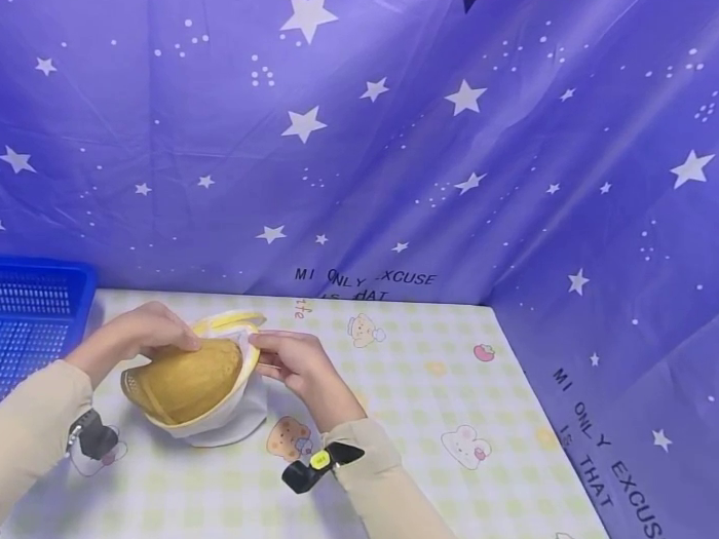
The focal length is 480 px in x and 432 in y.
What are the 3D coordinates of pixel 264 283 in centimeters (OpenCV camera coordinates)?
(-16.3, 2.8, 81.7)

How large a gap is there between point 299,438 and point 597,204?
557mm

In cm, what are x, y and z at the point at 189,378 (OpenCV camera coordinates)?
(-19.4, 13.9, 53.0)

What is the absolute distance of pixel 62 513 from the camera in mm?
503

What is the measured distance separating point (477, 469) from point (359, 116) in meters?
0.553

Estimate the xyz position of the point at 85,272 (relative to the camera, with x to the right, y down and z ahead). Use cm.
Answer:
(-38.6, 0.4, 63.2)

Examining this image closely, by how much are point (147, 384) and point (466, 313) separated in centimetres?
61.0

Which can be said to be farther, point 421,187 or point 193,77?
point 421,187

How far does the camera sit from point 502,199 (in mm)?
768

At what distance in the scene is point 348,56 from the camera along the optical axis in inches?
19.85

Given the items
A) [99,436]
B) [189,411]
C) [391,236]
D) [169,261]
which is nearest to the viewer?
[99,436]

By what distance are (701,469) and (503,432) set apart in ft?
0.807

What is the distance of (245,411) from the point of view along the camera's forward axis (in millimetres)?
625

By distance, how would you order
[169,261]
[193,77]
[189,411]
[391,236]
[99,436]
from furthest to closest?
[391,236] → [169,261] → [189,411] → [193,77] → [99,436]

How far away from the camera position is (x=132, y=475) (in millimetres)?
558

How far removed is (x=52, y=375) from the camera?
0.379 meters

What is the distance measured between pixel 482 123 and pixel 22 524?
759 mm

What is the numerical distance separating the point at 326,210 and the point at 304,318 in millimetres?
225

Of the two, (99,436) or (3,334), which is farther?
(3,334)

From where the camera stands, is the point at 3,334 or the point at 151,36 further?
the point at 3,334

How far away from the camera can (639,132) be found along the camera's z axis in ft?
2.309

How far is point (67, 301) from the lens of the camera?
2.175 feet

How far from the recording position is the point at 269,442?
2.110 ft
